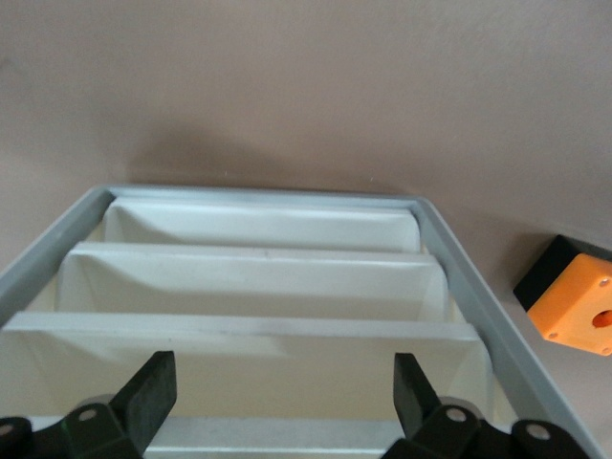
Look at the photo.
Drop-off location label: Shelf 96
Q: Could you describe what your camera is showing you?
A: I see a grey-framed unit holding a row of white, open compartments on a plain brownish surface. A boxy orange and black object sits to the right, and my two black gripper fingers show at the bottom.
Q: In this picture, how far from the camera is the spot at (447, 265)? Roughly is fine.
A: Somewhere near 253 millimeters.
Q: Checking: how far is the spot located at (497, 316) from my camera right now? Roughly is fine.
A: Close to 196 millimeters.
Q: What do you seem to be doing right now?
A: Reaching toward the white compartments
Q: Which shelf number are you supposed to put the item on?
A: The item should go on shelf 96.
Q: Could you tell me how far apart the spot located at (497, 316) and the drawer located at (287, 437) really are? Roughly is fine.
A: Straight line: 124 millimeters.
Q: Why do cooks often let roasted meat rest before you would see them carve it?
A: Resting helps the meat hold on to its juices when it is cut.
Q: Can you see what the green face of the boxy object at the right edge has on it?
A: That face is orange rather than green, and it has a round red part on it.
